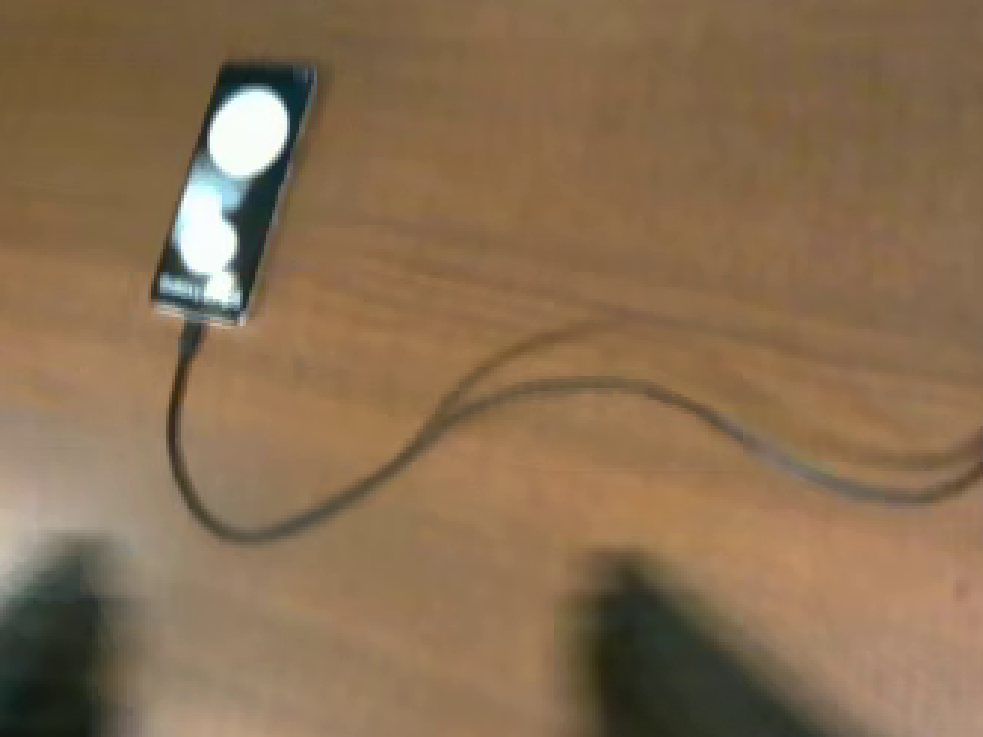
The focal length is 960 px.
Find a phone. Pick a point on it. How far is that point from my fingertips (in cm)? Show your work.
Where the fingertips would meet: at (353, 586), depth ≈ 9.5 cm
Phone: at (241, 152), depth ≈ 60.0 cm
Ahead = object depth - fingertip depth = 60.0 - 9.5 = 50.5 cm
Right of the fingertips ≈ -7.1 cm
Down from the fingertips ≈ -8.5 cm
Straight-line distance = √(ahead² + right² + down²) = √(50.5² + (-7.1)² + (-8.5)²) = 51.7 cm
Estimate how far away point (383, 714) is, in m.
0.468
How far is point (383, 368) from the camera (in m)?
0.526
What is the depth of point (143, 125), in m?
0.646
